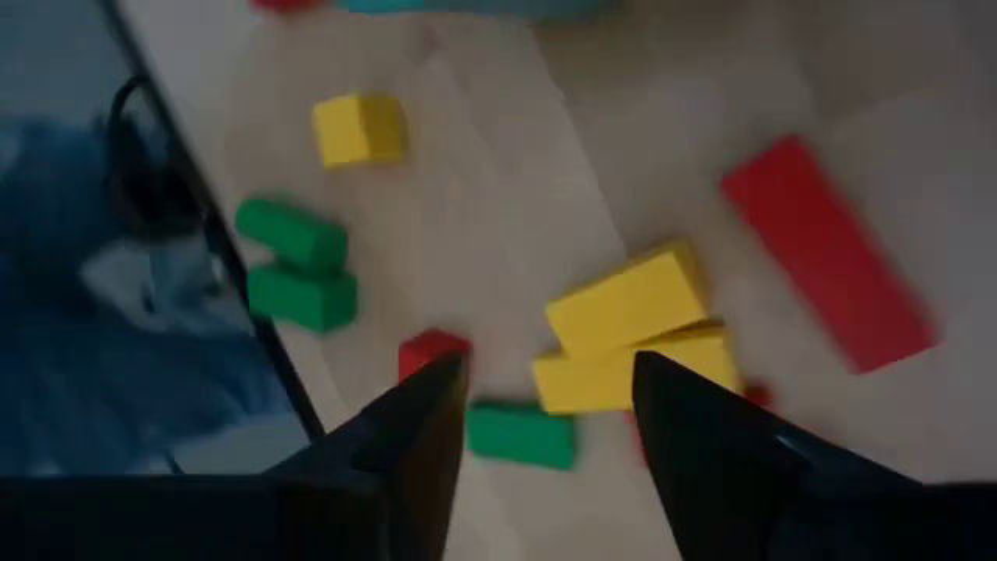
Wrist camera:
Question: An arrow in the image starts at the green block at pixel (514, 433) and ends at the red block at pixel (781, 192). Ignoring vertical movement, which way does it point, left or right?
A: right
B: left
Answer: A

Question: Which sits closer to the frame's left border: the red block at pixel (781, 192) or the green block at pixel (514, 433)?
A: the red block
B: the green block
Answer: B

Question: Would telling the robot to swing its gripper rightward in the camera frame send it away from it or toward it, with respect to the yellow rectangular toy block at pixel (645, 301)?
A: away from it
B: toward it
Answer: B

